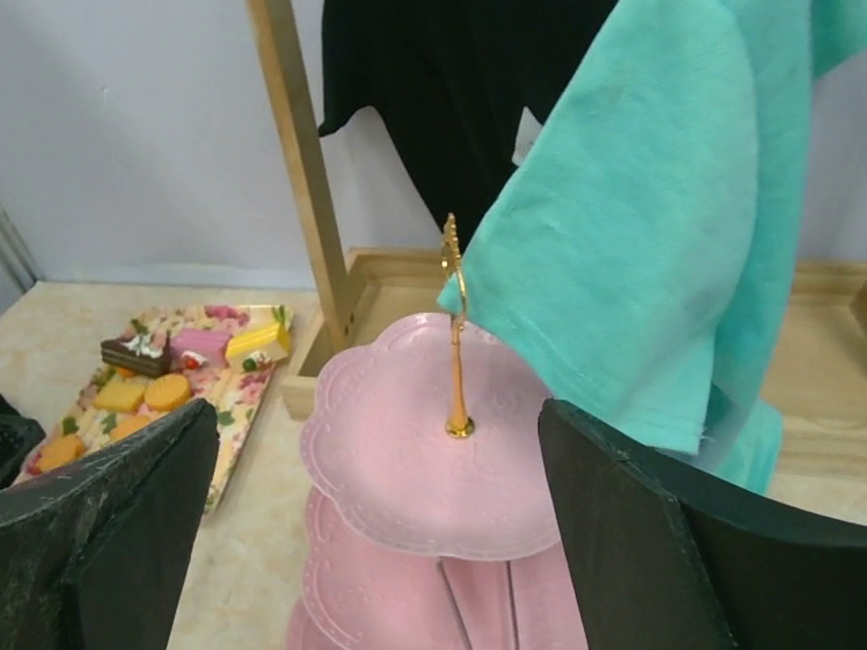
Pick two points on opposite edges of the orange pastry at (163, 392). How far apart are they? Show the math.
Actual size ≈ 5.0 cm
Edge pixels: (145, 392), (190, 392)
Size in the image = 190 - 145 = 45 px
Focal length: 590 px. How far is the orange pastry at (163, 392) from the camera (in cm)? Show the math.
Distance = focal length · actual size / size in the image = 590 · 5.0 / 45 = 65.6 cm
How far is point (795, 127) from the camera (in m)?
0.20
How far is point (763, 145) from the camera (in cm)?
19.8
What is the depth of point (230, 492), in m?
0.53
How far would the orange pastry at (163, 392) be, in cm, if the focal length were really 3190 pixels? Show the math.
Distance = focal length · actual size / size in the image = 3190 · 5.0 / 45 = 354.4 cm
